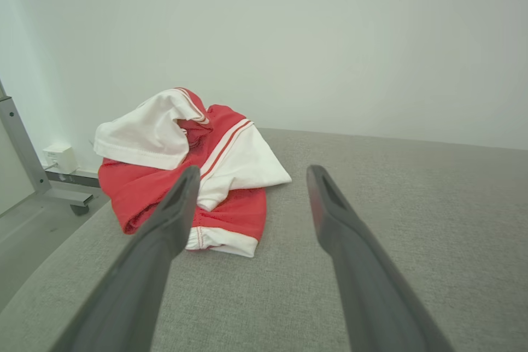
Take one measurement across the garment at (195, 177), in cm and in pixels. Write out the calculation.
Physical size ≈ 21.4 cm
Opposite edges: (95, 135), (266, 207)
Size in pixels = √((266 - 95)² + (207 - 135)²) = 186 px
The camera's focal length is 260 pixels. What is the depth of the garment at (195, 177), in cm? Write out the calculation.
Distance from the camera = focal length · physical size / size in pixels = 260 · 21.4 / 186 = 29.9 cm
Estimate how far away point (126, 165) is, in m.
0.299
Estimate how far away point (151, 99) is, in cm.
28.8
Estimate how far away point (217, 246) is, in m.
0.246
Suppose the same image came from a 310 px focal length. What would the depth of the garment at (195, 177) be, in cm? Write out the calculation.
Distance from the camera = focal length · physical size / size in pixels = 310 · 21.4 / 186 = 35.7 cm
